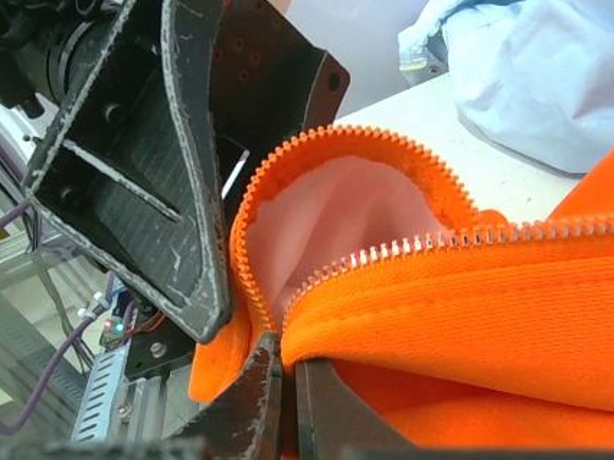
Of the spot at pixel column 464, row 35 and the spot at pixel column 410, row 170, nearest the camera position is the spot at pixel column 410, row 170.
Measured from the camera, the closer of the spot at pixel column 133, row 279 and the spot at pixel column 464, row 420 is the spot at pixel column 464, row 420.
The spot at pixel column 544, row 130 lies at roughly 44 centimetres from the camera.
